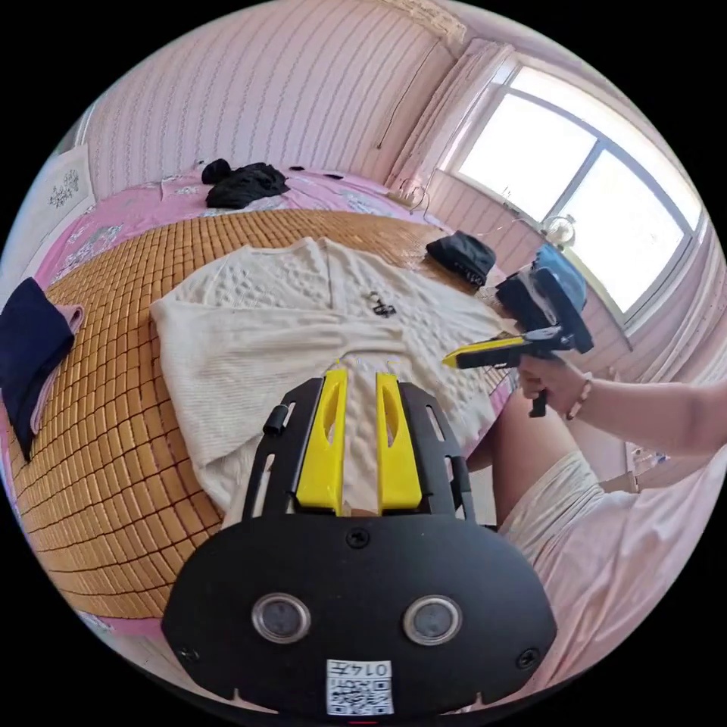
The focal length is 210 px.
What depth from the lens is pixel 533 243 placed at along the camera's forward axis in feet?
3.710

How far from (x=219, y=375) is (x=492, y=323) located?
0.690m

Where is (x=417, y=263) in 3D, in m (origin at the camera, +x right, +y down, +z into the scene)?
(0.162, -0.345, 0.628)

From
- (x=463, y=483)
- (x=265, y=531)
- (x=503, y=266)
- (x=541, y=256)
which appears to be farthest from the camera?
(x=503, y=266)

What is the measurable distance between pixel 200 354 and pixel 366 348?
24.0 centimetres

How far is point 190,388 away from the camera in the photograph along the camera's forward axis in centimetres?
20.5

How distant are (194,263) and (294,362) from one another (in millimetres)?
343

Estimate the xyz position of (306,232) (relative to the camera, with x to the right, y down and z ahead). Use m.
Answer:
(-0.174, -0.393, 0.516)

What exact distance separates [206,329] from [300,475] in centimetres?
29.5

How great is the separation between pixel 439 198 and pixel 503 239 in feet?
2.296

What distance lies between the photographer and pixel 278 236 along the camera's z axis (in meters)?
0.463

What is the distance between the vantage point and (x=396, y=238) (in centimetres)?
70.4

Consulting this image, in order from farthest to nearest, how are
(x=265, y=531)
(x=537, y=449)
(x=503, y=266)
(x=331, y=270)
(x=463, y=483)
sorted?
(x=503, y=266), (x=331, y=270), (x=537, y=449), (x=463, y=483), (x=265, y=531)

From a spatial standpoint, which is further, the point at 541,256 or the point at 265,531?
the point at 541,256

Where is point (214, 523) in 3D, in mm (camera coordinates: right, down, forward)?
(-161, 160, 154)

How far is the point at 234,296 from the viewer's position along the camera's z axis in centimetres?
30.5

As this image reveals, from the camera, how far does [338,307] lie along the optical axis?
0.365 metres

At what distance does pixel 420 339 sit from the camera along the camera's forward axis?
0.396 meters

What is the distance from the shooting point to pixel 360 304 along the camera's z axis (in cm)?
39.1

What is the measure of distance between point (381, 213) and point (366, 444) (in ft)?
3.438

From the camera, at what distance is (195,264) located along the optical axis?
32.0cm

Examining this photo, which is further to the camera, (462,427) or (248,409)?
(462,427)

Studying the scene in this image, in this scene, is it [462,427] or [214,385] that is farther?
[462,427]
